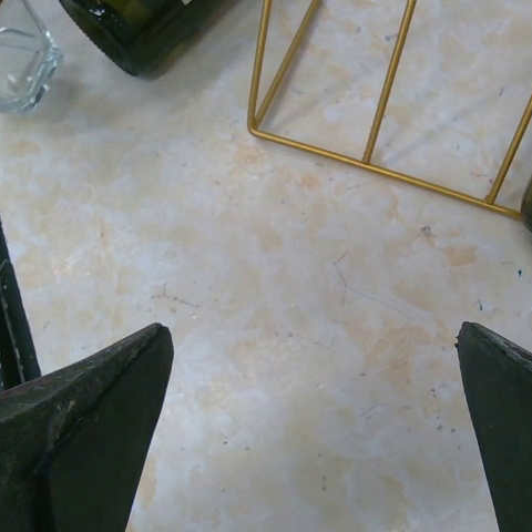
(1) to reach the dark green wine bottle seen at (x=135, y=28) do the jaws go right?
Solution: No.
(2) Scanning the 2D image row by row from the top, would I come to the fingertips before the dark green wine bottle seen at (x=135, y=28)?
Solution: No.
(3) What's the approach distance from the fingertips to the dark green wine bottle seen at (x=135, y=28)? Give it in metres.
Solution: 0.236
